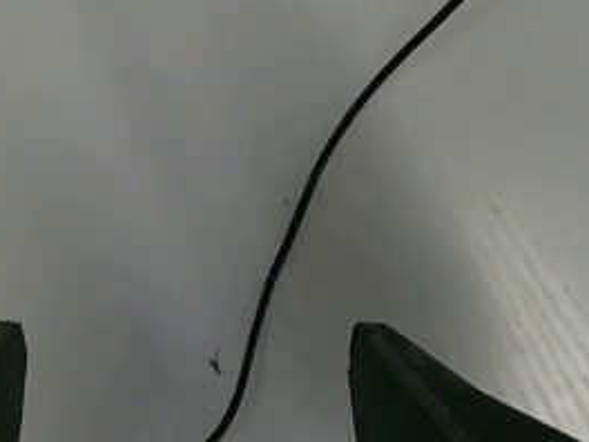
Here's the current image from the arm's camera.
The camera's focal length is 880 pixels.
The camera is separated from the surface at (x=309, y=32) by 25 cm.
The surface at (x=389, y=119) sits 24 cm from the camera.
The surface at (x=271, y=353) has a depth from the camera of 24 cm.
Along the camera's viewing axis, the surface at (x=534, y=61) is 24 cm out.
